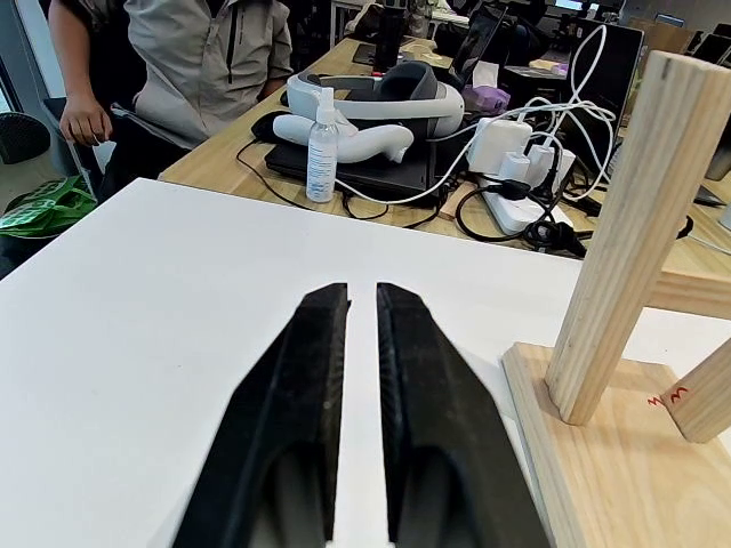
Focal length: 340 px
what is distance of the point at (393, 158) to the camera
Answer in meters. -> 0.527 meters
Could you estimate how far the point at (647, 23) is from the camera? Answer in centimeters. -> 95.4 centimeters
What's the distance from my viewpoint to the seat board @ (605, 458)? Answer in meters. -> 0.222 meters
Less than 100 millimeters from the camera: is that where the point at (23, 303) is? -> no
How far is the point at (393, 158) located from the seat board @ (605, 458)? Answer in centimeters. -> 44.4 centimeters
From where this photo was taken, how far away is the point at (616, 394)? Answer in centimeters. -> 25.9 centimeters
